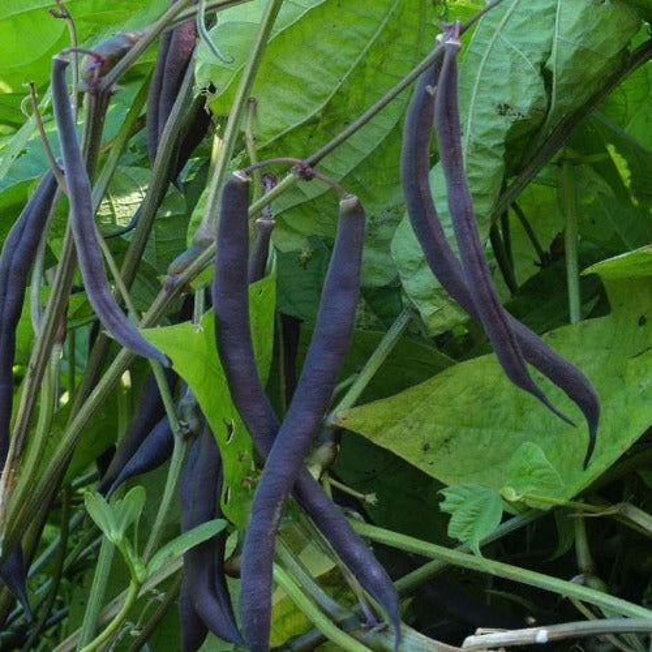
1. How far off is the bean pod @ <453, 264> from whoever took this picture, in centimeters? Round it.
About 58 cm
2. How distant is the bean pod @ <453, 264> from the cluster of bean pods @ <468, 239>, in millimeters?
About 29 mm
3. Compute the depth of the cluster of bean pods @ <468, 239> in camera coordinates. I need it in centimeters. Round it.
About 55 cm
